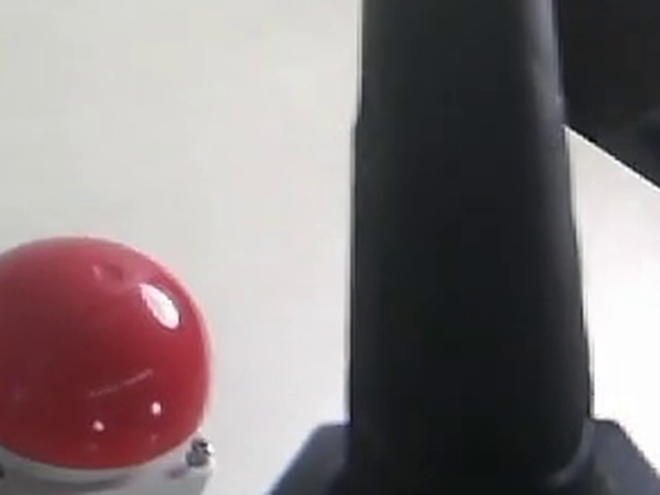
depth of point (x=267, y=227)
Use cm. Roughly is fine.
60 centimetres
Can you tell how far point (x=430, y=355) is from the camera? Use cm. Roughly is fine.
8 centimetres
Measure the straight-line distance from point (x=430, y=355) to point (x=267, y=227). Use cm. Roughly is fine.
52 centimetres
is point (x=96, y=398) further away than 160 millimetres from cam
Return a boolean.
true
